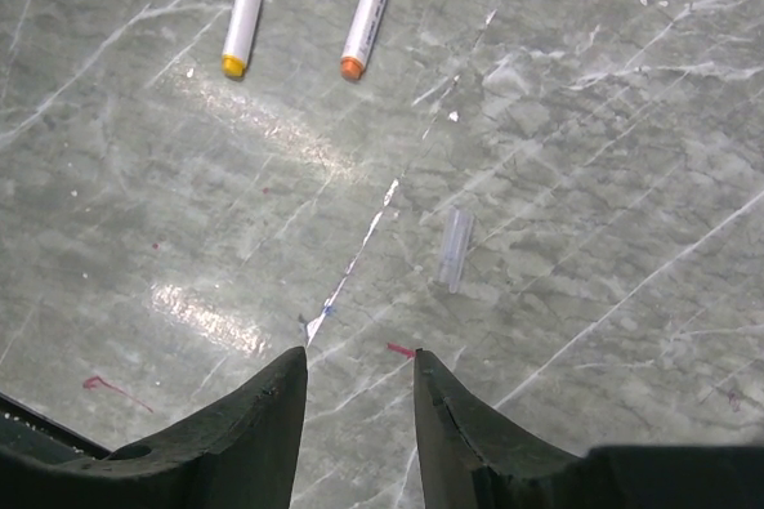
Exercise: find the lateral displacement from the fingertips to the yellow-ended pen near [235, 52]. Give it in cm.
Answer:
6.8 cm to the left
How far must you still advance to be level with the yellow-ended pen near [235, 52], in cm?
Answer:
approximately 18.2 cm
